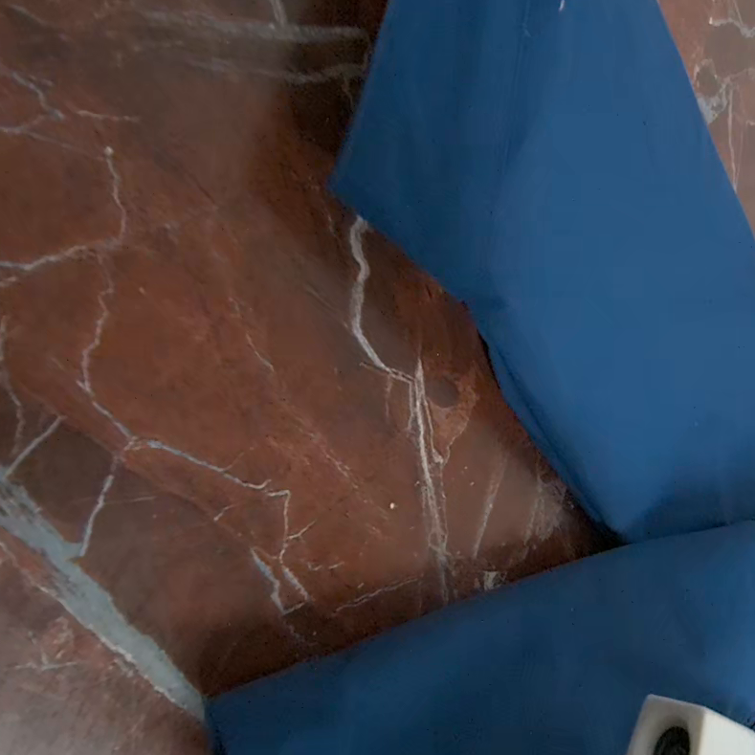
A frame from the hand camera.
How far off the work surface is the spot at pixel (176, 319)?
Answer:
Roughly 0 millimetres.
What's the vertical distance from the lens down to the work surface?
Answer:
Roughly 144 millimetres.
